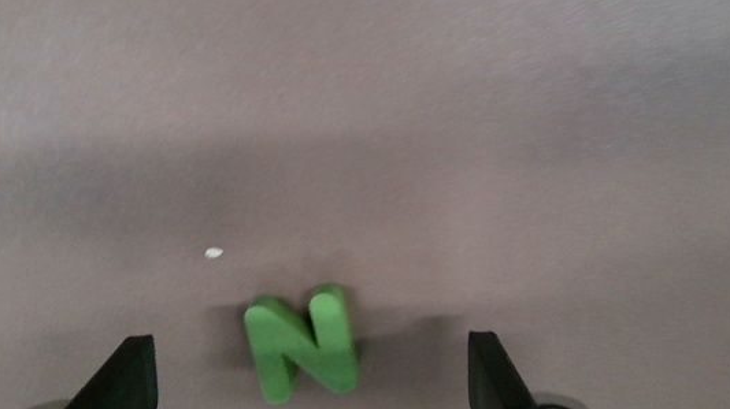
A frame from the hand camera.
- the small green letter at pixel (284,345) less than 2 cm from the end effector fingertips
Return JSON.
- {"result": true}
